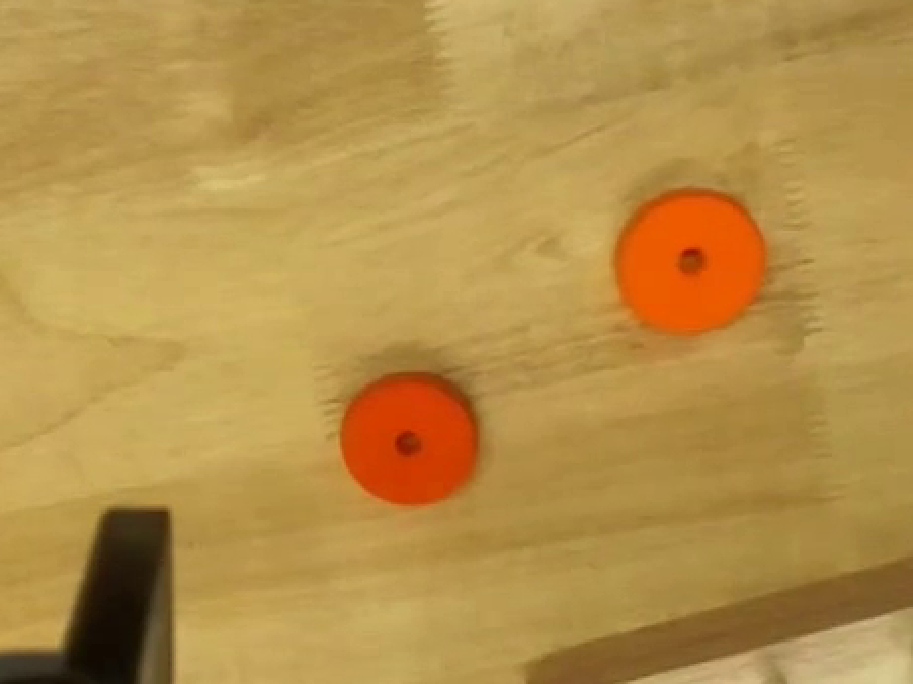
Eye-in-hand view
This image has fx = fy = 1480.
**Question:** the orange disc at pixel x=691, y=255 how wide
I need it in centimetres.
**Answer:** about 3.8 centimetres

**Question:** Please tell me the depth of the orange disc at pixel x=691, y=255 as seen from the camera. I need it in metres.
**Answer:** about 0.392 metres

